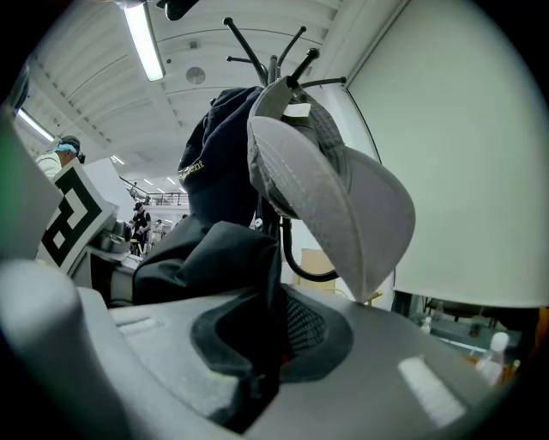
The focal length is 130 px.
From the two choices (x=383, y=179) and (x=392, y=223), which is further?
(x=383, y=179)

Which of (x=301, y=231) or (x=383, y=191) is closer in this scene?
(x=383, y=191)

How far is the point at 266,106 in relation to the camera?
4.68 inches

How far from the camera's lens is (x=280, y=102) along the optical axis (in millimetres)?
131

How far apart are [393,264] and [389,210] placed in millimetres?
46

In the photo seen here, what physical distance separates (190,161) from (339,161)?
0.22 m

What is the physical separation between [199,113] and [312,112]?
227.0cm

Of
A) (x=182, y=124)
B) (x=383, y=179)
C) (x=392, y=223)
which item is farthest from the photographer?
(x=182, y=124)

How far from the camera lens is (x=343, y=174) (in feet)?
0.43

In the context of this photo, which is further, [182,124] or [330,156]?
[182,124]

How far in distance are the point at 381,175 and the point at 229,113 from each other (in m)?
0.20

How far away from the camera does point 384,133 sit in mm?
647

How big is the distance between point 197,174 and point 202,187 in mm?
17

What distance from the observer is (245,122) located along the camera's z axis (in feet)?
0.43

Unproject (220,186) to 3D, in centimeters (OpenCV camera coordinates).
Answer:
(-6.6, -3.9, 14.4)

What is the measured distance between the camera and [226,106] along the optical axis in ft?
0.47

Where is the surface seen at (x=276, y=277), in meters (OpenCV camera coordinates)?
(0.001, 0.045, 0.095)

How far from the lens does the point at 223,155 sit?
0.13 m

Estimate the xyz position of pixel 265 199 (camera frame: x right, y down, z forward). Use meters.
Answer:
(-0.012, -0.023, 0.155)

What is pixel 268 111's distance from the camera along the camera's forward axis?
121 millimetres

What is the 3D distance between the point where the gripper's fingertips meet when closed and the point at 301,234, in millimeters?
1522

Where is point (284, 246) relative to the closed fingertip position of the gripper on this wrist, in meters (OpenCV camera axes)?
(0.018, -0.018, 0.058)

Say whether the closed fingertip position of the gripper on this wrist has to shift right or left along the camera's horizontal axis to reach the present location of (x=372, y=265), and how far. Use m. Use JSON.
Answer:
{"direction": "right", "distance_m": 0.091}

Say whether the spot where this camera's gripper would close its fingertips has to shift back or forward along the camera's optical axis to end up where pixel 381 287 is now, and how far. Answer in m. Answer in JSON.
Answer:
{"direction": "forward", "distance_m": 0.467}

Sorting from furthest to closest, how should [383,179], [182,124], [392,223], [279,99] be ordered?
[182,124] > [279,99] > [383,179] > [392,223]

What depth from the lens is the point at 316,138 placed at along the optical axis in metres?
0.14

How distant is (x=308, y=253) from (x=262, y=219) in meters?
1.30
